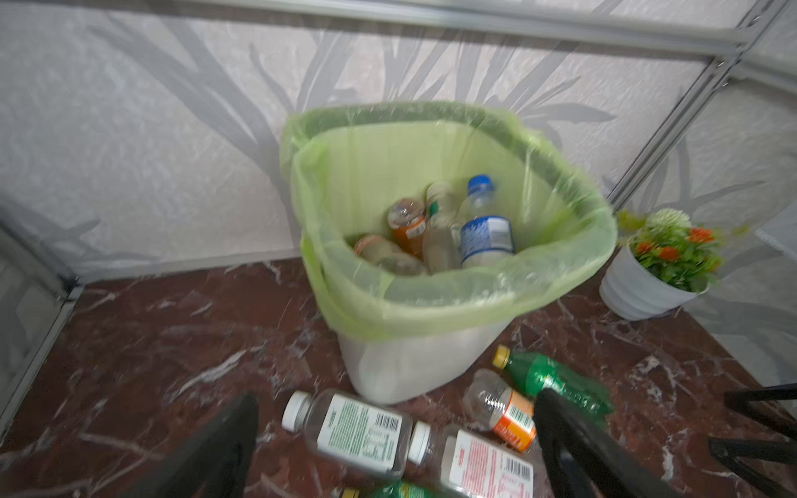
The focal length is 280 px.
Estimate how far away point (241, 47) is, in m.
0.346
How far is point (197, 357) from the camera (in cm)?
41.0
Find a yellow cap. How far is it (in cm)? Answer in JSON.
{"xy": [502, 353], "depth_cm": 42.3}
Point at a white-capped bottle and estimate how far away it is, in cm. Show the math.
Pixel: (353, 431)
Edges: (286, 407), (407, 450)
Span in the image = sqrt((407 - 286)^2 + (450 - 407)^2) = 128 px
True span ≈ 15.5 cm
Depth = focal length * true span / span in the image = 280 * 15.5 / 128 = 33.9 cm
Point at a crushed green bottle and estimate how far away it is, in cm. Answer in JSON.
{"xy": [538, 372], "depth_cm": 39.8}
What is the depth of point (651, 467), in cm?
38.7
